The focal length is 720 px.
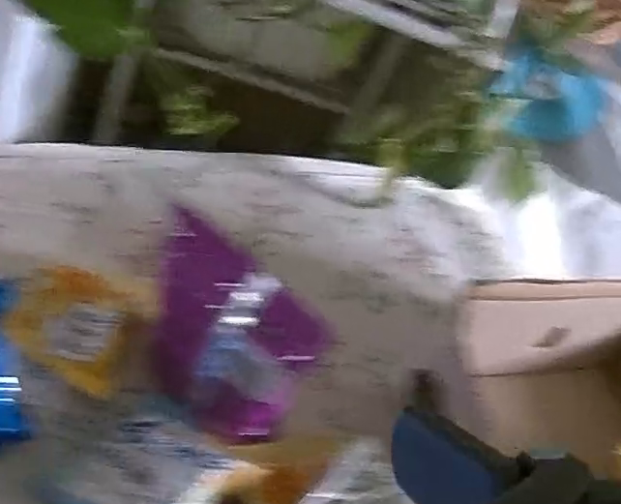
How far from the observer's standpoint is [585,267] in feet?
2.286

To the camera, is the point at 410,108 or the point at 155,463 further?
the point at 410,108

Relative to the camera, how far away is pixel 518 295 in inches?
14.80

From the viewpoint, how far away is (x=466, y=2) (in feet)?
1.236

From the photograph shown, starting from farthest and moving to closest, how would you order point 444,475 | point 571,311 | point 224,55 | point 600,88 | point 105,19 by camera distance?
point 224,55 > point 600,88 > point 571,311 > point 105,19 > point 444,475

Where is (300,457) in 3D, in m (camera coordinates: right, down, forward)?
(-0.003, 0.096, 0.330)

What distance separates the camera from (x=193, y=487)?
0.901 ft

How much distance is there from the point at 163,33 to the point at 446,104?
324 millimetres

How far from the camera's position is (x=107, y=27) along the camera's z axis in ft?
1.070

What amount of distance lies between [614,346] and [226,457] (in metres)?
0.301

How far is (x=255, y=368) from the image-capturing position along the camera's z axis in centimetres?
29.0

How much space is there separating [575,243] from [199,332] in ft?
1.595

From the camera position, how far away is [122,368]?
34.3 centimetres

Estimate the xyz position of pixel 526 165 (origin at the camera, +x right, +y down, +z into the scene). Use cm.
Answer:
(19.0, -7.2, 60.4)

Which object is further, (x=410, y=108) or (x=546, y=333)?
(x=410, y=108)

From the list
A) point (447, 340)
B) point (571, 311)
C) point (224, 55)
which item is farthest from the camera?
point (224, 55)

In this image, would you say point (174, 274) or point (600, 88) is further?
point (600, 88)

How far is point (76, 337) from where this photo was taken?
33.1 cm

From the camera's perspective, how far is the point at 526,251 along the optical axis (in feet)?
2.208

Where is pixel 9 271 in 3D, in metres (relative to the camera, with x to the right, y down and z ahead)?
(-0.160, 0.011, 0.362)

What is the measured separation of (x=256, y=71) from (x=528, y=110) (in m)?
0.281

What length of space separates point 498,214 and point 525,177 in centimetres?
4.9

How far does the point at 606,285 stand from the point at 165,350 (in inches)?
10.34
